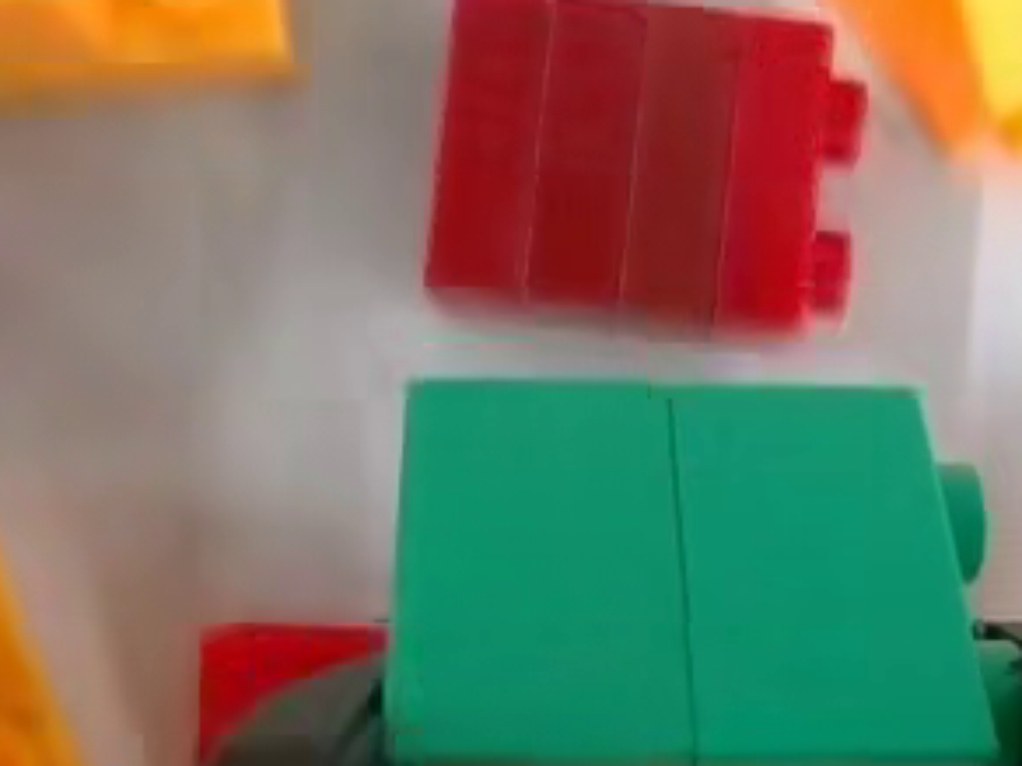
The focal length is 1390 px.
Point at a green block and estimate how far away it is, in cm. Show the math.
Location: (533, 680)
Endpoints: (390, 664), (684, 664)
Span in pixels = 684 - 390 = 294 px
Actual span ≈ 2.0 cm
Depth = focal length × actual span / span in pixels = 1390 × 2.0 / 294 = 9.5 cm
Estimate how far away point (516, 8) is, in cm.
12.7
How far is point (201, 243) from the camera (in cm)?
13.6
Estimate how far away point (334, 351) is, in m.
0.137
